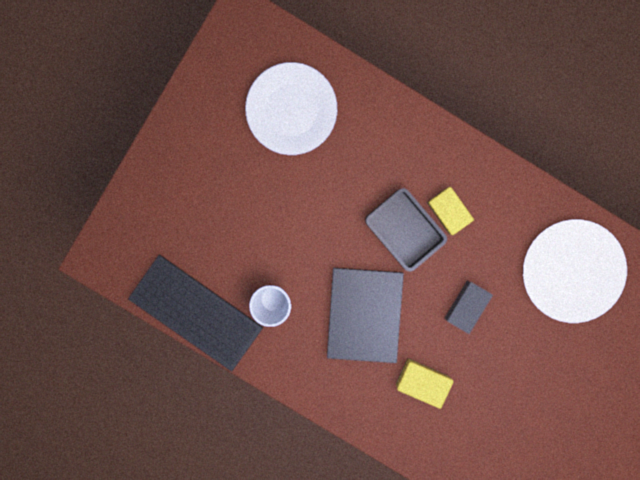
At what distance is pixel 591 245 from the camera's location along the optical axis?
142.0cm

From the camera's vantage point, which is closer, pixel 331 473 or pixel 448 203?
pixel 448 203

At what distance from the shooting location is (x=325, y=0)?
2033 millimetres

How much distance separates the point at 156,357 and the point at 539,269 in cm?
132.8

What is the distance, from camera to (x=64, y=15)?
2.034 metres

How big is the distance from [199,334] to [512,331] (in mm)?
745

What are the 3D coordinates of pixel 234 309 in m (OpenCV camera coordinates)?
(-0.202, 0.164, 1.418)

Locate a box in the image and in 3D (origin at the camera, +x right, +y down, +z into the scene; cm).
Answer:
[365, 315], at (10.7, 17.7, 141.0)

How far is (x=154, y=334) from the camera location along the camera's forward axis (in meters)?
2.094

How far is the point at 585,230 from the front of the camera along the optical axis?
4.627 feet

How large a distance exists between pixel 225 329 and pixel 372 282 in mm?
364

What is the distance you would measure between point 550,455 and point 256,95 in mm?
1110

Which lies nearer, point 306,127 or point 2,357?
point 306,127

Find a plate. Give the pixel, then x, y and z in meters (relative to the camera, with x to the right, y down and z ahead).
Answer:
(575, 271), at (0.606, 0.075, 1.425)

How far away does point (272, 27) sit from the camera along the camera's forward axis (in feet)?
4.581

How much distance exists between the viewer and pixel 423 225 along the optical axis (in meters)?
1.419

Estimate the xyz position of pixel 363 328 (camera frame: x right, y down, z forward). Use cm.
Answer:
(10.2, 20.8, 141.1)

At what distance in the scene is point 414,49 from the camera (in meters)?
2.042

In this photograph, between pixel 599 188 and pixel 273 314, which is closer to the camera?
pixel 273 314
